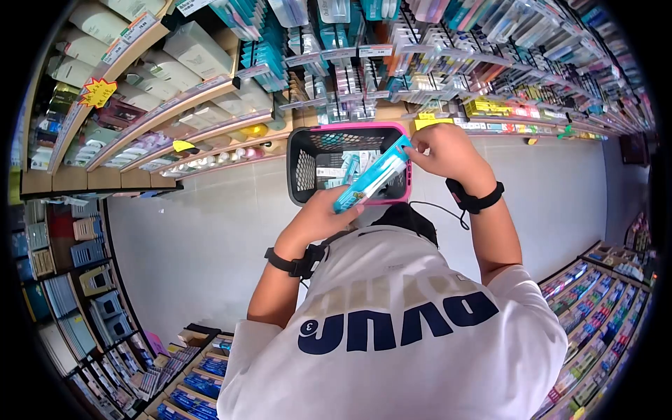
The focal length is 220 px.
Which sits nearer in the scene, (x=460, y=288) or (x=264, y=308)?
(x=460, y=288)

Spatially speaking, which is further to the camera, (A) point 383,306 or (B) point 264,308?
(B) point 264,308

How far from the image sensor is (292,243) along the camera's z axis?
0.356 metres

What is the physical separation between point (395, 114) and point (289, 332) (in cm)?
122.4

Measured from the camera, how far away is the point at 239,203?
163.0 cm

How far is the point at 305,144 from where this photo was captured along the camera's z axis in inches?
44.38

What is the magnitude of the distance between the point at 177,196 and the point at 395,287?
6.887ft

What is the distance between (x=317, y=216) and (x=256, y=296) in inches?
7.71

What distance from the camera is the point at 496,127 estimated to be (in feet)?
3.744

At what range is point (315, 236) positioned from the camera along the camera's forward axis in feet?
1.191

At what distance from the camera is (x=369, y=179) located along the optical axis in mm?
381

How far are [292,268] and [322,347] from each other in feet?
0.591

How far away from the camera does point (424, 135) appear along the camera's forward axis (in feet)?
1.080

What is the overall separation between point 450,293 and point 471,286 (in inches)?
1.42

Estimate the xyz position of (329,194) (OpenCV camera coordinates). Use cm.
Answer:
(-1.4, -1.4, 36.6)

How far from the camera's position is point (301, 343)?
8.06 inches

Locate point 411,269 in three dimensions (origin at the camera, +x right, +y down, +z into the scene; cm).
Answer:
(11.1, 10.1, 29.8)

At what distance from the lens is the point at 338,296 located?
26.8 centimetres

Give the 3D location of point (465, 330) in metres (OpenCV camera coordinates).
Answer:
(0.137, 0.137, 0.170)

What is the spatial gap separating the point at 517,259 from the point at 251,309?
518 mm
